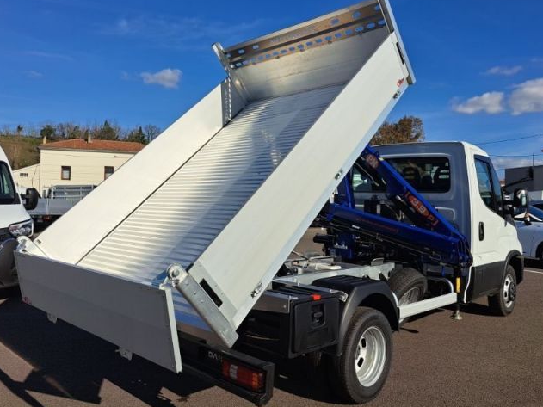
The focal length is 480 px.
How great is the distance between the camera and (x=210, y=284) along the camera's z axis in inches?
105

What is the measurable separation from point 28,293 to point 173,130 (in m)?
1.94

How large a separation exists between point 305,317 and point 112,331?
4.15 ft

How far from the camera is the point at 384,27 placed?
13.7ft

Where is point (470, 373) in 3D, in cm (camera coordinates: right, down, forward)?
(199, 170, 474)

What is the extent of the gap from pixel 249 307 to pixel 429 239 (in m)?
3.18

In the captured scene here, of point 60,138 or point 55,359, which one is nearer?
point 55,359

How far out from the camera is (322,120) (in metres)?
3.28

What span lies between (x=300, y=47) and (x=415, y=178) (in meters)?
2.58

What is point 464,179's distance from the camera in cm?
582

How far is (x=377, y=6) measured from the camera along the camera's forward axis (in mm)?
4142

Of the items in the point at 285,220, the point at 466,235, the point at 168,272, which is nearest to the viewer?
the point at 168,272

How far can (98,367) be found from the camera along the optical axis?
4905 millimetres

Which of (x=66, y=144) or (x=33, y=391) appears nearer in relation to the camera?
(x=33, y=391)

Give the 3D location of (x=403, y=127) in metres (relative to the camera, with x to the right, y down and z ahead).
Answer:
(12.54, -7.22, 44.77)

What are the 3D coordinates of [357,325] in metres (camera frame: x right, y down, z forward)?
(0.67, 0.96, 3.73)

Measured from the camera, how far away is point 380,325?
159 inches

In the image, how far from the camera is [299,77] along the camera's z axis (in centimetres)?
499

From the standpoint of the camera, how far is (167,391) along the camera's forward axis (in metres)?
4.34

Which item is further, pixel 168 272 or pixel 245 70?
pixel 245 70

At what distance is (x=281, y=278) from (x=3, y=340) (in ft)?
12.8

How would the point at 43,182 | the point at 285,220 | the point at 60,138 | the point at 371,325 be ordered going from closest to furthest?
the point at 285,220
the point at 371,325
the point at 43,182
the point at 60,138

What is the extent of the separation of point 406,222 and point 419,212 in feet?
1.59
